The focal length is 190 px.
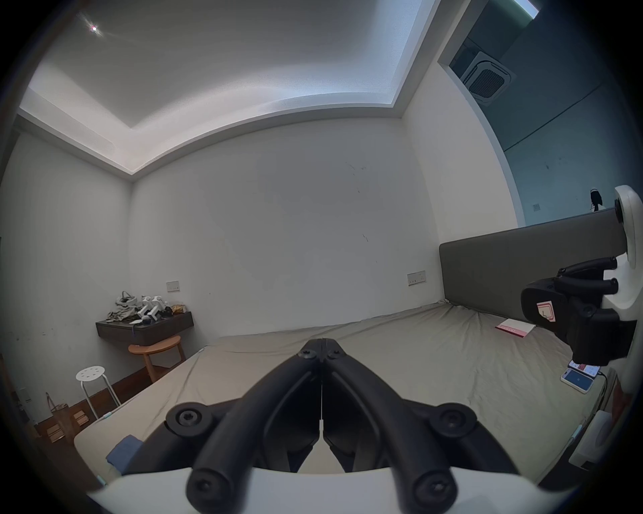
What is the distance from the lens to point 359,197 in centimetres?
149.0

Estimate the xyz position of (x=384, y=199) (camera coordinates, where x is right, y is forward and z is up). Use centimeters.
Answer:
(52.8, 149.2, 48.7)

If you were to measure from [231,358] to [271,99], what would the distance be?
222.6 centimetres

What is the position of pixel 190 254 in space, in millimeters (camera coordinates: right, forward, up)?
(-1179, 1450, 31)

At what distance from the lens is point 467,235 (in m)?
1.106

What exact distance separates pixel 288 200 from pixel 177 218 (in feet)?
3.687

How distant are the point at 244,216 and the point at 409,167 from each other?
1529 millimetres

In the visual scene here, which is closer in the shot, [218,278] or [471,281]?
[471,281]

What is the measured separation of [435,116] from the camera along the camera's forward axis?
1.048 meters

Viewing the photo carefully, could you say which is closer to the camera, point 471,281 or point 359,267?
point 471,281

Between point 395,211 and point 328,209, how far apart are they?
1.867ft

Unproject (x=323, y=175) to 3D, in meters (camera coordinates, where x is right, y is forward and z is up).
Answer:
(0.012, 1.495, 0.690)

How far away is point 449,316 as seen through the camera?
107.5 cm

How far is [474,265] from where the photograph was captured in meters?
1.008

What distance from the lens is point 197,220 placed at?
4.803 ft

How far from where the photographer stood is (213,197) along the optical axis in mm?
1475

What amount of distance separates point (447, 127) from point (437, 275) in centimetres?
122.2

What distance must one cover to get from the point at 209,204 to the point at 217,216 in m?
0.157

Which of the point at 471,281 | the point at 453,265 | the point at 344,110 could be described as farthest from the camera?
the point at 344,110

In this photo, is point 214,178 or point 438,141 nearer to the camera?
point 438,141

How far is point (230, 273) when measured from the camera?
1449 mm

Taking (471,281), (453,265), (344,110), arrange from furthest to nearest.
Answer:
(344,110) → (453,265) → (471,281)

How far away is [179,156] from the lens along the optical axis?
57.40 inches
